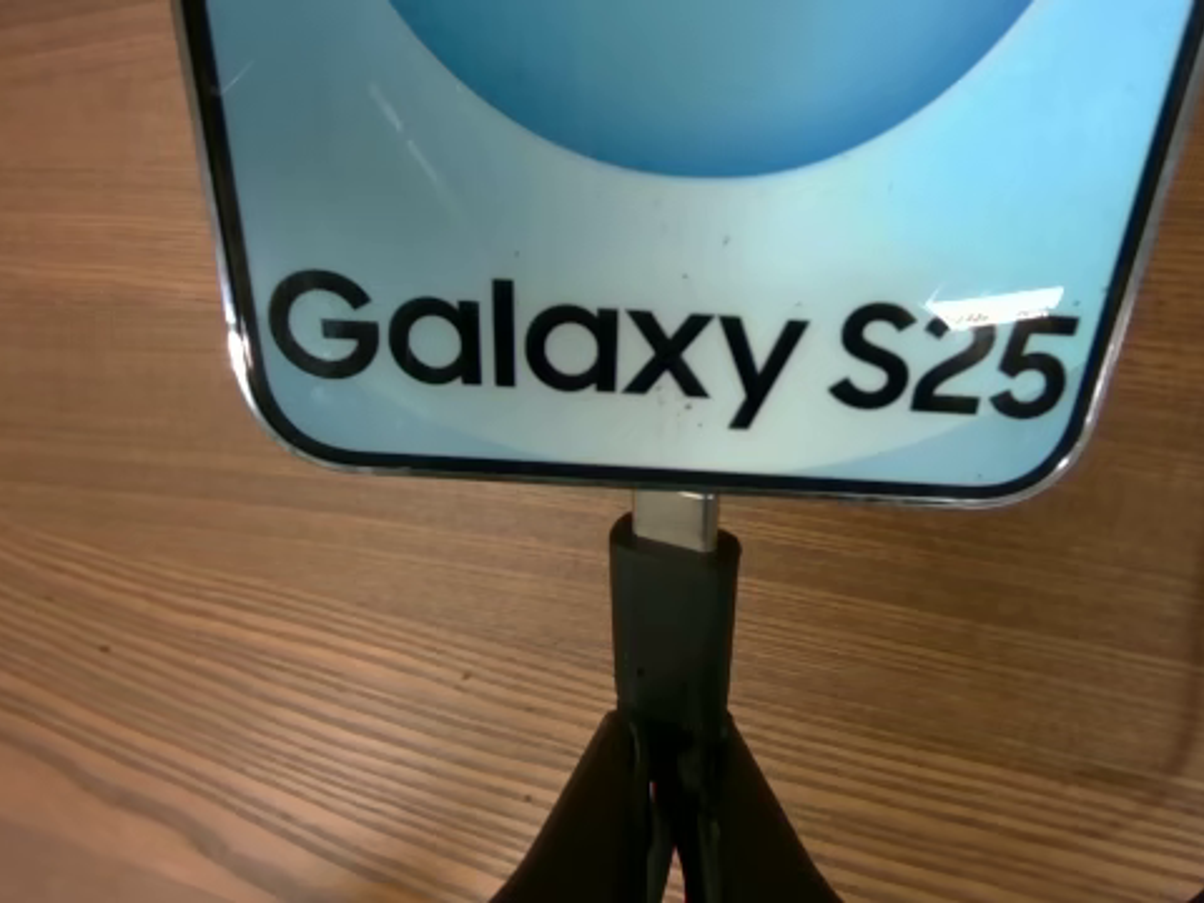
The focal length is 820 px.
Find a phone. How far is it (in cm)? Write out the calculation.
Pixel: (703, 242)
Edge pixels: (221, 253), (1145, 253)
Apparent size = 1145 - 221 = 924 px
Physical size ≈ 6.6 cm
Distance from the camera = focal length · physical size / apparent size = 820 · 6.6 / 924 = 5.9 cm
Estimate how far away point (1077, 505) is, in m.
0.257
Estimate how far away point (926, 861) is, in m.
0.273
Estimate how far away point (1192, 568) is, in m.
0.247
